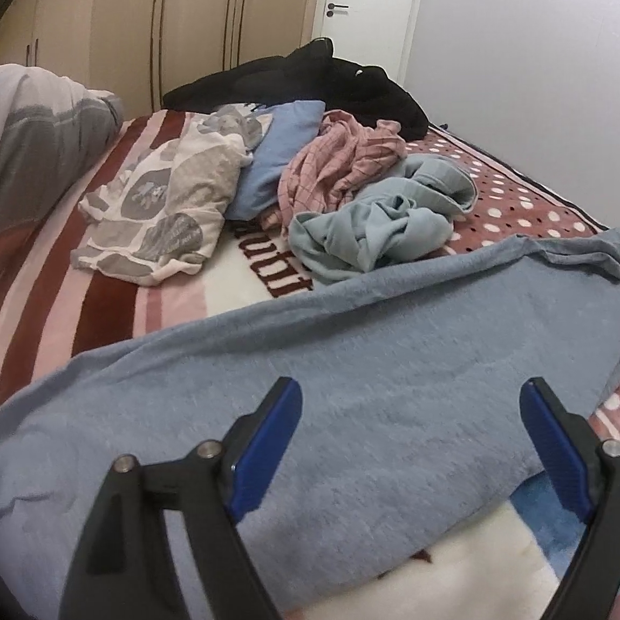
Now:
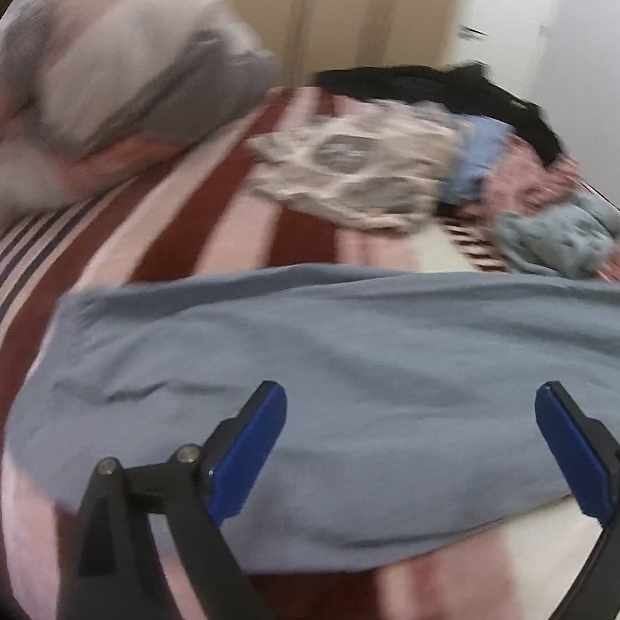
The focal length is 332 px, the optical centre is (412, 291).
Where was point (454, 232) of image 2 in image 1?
[254, 252]
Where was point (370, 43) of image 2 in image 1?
[232, 44]
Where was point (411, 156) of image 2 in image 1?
[191, 182]
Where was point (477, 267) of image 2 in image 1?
[269, 292]
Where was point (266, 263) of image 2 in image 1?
[76, 351]
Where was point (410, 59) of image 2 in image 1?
[273, 50]
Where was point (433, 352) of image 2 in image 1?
[197, 425]
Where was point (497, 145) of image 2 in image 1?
[309, 131]
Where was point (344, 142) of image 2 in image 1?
[151, 180]
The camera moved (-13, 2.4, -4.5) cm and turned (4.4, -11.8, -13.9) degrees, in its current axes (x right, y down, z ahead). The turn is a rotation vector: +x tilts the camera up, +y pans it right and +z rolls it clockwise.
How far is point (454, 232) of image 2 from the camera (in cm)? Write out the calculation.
In image 1: (254, 252)
Lens distortion: too large to triangulate
Depth by eye ≈ 37.7 cm
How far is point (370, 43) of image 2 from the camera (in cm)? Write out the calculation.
In image 1: (232, 44)
Lens distortion: too large to triangulate
Depth by eye ≈ 148.5 cm
